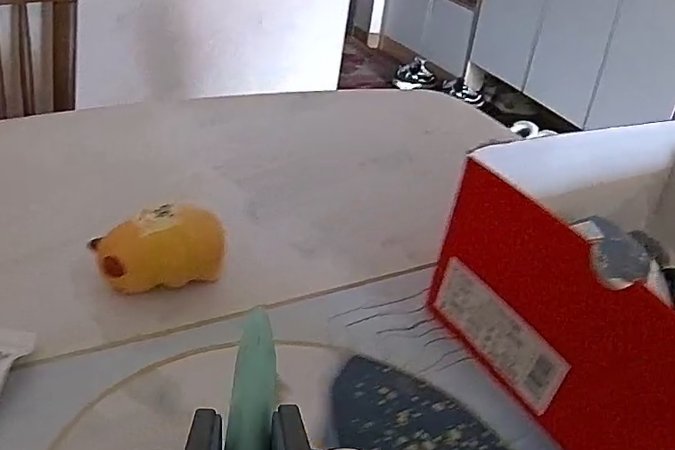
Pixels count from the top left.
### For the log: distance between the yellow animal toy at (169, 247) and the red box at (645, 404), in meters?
My estimate is 0.261 meters.

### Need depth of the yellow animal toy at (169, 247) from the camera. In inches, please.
It's about 14.6 inches away.

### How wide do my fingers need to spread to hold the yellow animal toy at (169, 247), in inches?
Just about 1.8 inches.

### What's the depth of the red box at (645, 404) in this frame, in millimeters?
Depth: 266 millimeters.

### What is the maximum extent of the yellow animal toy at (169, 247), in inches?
2.9 inches.

